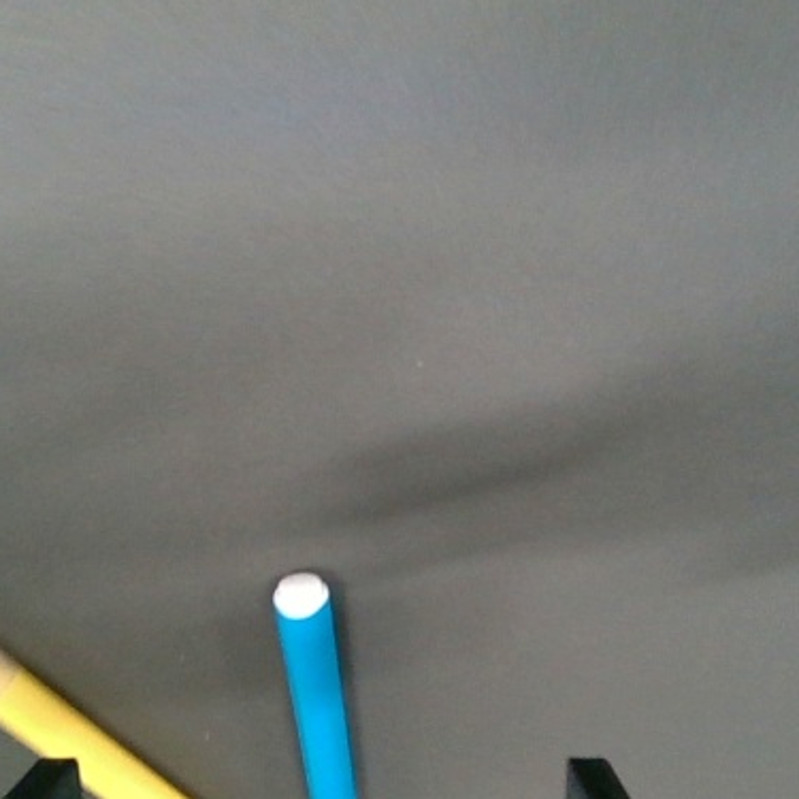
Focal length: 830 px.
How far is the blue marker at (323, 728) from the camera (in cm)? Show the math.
Physical size ≈ 1.6 cm
Endpoints: (298, 732), (350, 725)
Size in the image = sqrt((350 - 298)^2 + (732 - 725)^2) = 52 px
Distance = focal length * physical size / size in the image = 830 * 1.6 / 52 = 25.5 cm
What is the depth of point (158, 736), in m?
0.27
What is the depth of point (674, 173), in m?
0.17
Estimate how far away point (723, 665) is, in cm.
24.3
